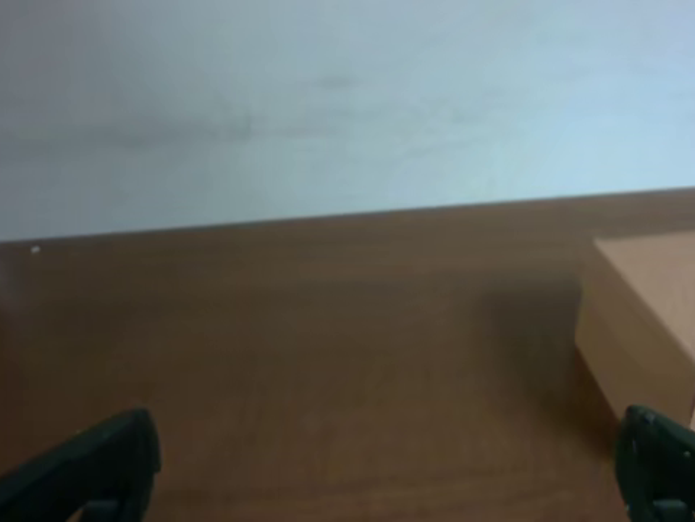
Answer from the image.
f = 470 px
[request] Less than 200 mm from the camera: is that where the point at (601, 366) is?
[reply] No.
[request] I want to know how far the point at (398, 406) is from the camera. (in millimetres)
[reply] 356 mm.
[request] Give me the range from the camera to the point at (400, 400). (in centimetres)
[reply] 36.2 cm.
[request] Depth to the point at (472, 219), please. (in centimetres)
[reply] 58.3 cm.
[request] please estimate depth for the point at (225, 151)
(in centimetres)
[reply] 60.3 cm.
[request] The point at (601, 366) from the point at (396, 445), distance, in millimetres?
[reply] 167 mm.
